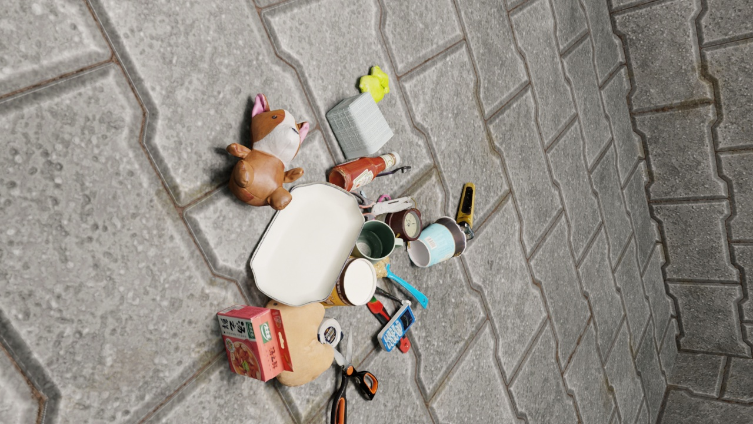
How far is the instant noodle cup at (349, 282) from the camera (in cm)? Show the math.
Edges: (360, 257), (328, 307)
Real size ≈ 11.8 cm
Apparent size = √((360 − 328)² + (307 − 257)²) = 59 px
Focal length ≈ 540 px
Distance = focal length × real size / apparent size = 540 × 11.8 / 59 = 108.0 cm
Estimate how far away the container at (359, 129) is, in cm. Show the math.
Edges: (346, 98), (373, 154)
Real size ≈ 13.2 cm
Apparent size = √((373 − 346)² + (154 − 98)²) = 62 px
Distance = focal length × real size / apparent size = 540 × 13.2 / 62 = 115.0 cm
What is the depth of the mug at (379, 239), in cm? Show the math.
Edges: (361, 230), (401, 246)
Real size ≈ 9.0 cm
Apparent size = √((401 − 361)² + (246 − 230)²) = 43 px
Distance = focal length × real size / apparent size = 540 × 9.0 / 43 = 113.0 cm
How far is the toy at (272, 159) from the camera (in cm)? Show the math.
Edges: (292, 115), (242, 201)
Real size ≈ 17.9 cm
Apparent size = √((292 − 242)² + (201 − 115)²) = 99 px
Distance = focal length × real size / apparent size = 540 × 17.9 / 99 = 97.6 cm
